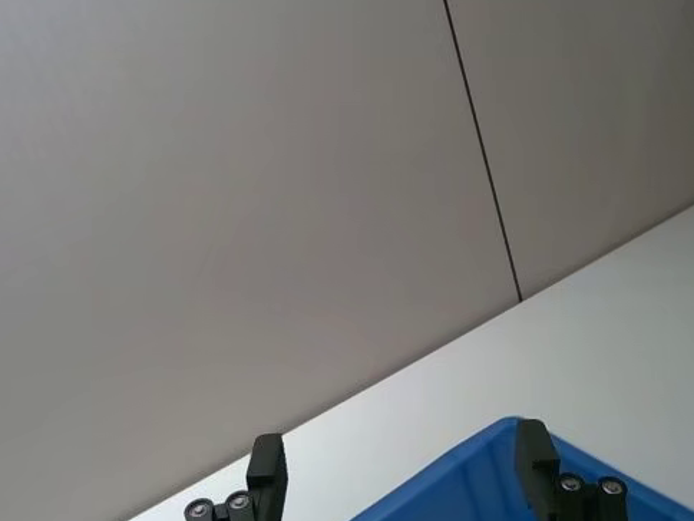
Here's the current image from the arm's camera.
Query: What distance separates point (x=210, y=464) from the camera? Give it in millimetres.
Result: around 531 millimetres
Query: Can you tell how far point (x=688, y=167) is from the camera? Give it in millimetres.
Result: around 712 millimetres
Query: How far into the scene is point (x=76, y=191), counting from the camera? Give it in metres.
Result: around 0.451 metres
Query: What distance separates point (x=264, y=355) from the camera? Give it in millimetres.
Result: around 538 millimetres
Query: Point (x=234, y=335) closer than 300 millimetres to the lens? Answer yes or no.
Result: no
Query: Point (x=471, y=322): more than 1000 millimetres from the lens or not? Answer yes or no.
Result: no
